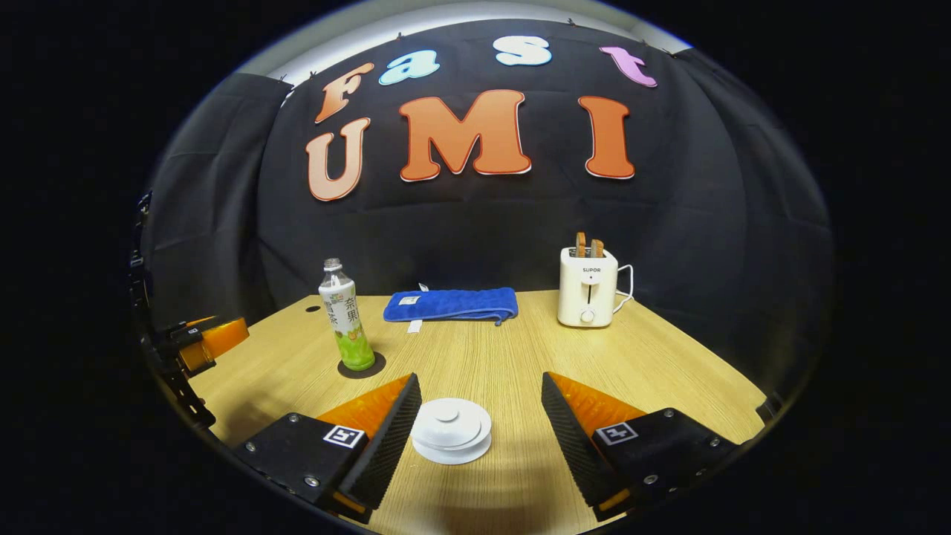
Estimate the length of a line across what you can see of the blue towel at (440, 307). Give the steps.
Physical size ≈ 35.7 cm
Opposite edges: (384, 310), (516, 305)
Size in the image = sqrt((516 - 384)^2 + (310 - 305)^2) = 132 px
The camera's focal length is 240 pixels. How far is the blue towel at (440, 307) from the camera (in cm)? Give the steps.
Distance from the camera = focal length * physical size / size in the image = 240 * 35.7 / 132 = 64.9 cm
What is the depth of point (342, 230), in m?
0.70
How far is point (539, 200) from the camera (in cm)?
65.8
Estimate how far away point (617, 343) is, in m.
0.40
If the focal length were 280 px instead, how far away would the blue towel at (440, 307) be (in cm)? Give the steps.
Distance from the camera = focal length * physical size / size in the image = 280 * 35.7 / 132 = 75.7 cm
